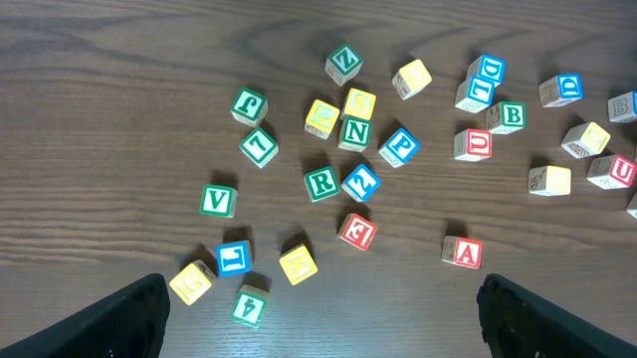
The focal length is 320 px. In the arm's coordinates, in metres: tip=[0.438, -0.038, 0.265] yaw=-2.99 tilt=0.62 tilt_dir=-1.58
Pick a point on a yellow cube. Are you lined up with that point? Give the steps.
Yellow cube: pixel (297, 263)
Spot straight below the gripper: (291, 248)
Offset right in the image ≈ 0.006 m
Offset up in the image ≈ -0.014 m
Image right, in the arm's axes = (cos(yaw), sin(yaw)) = (cos(-2.99), sin(-2.99)) = (-0.989, -0.151)
Image up, in the arm's axes = (-sin(yaw), cos(yaw)) = (0.151, -0.989)
Move = offset right × image right + offset up × image up = 0.006 × (-0.989, -0.151) + (-0.014) × (0.151, -0.989) = (-0.008, 0.013) m
Target = tip + move = (0.438, -0.038) + (-0.008, 0.013) = (0.430, -0.025) m
Distance to move = √((-0.008)² + 0.013²) = 0.015 m
Lined up (within 0.02 m)? 0.015 < 0.02, so yes
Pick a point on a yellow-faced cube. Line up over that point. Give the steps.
Yellow-faced cube: pixel (361, 99)
Spot straight below the gripper: (291, 248)
Offset right in the image ≈ 0.073 m
Offset up in the image ≈ 0.163 m
Image right, in the arm's axes = (cos(yaw), sin(yaw)) = (cos(-2.99), sin(-2.99)) = (-0.989, -0.151)
Image up, in the arm's axes = (-sin(yaw), cos(yaw)) = (0.151, -0.989)
Move = offset right × image right + offset up × image up = 0.073 × (-0.989, -0.151) + 0.163 × (0.151, -0.989) = (-0.048, -0.172) m
Target = tip + move = (0.438, -0.038) + (-0.048, -0.172) = (0.390, -0.210) m
Distance to move = √((-0.048)² + (-0.172)²) = 0.179 m
Lined up already (within 0.02 m)? 0.179 ≥ 0.02, so no
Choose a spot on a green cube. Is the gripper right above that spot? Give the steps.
Green cube: pixel (249, 108)
Spot straight below the gripper: (291, 248)
Offset right in the image ≈ -0.048 m
Offset up in the image ≈ 0.147 m
Image right, in the arm's axes = (cos(yaw), sin(yaw)) = (cos(-2.99), sin(-2.99)) = (-0.989, -0.151)
Image up, in the arm's axes = (-sin(yaw), cos(yaw)) = (0.151, -0.989)
Move = offset right × image right + offset up × image up = -0.048 × (-0.989, -0.151) + 0.147 × (0.151, -0.989) = (0.070, -0.138) m
Target = tip + move = (0.438, -0.038) + (0.070, -0.138) = (0.508, -0.176) m
Distance to move = √(0.070² + (-0.138)²) = 0.155 m
Lined up (within 0.02 m)? 0.155 ≥ 0.02, so no
